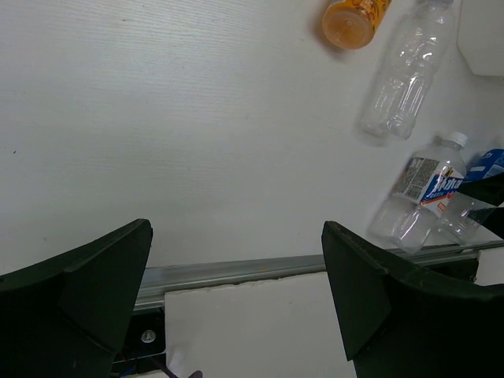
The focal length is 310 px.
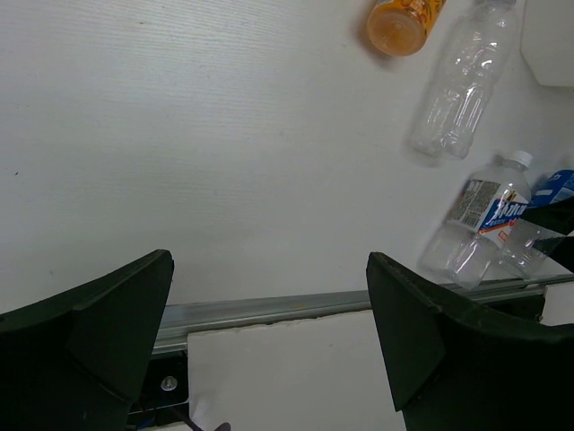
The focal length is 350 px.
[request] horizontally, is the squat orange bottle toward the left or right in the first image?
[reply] right
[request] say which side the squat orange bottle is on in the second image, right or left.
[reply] right
